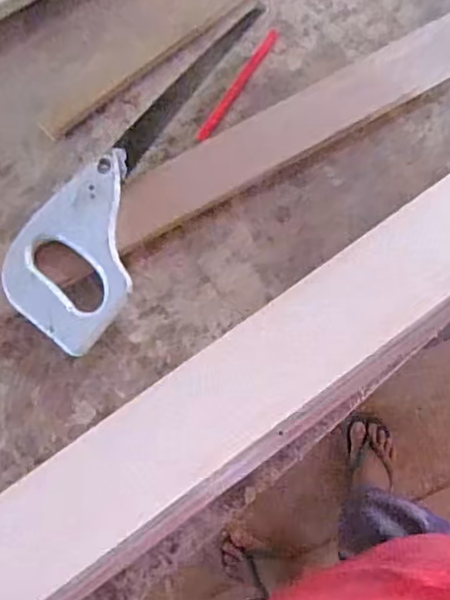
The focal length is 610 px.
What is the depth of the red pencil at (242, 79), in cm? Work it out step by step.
Edges: (277, 30), (198, 142)
Actual size across the line of sight ≈ 13.0 cm
Size in pixels = √((277 − 198)² + (142 − 30)²) = 137 px
Distance from the camera = focal length × actual size / size in pixels = 610 × 13.0 / 137 = 57.9 cm
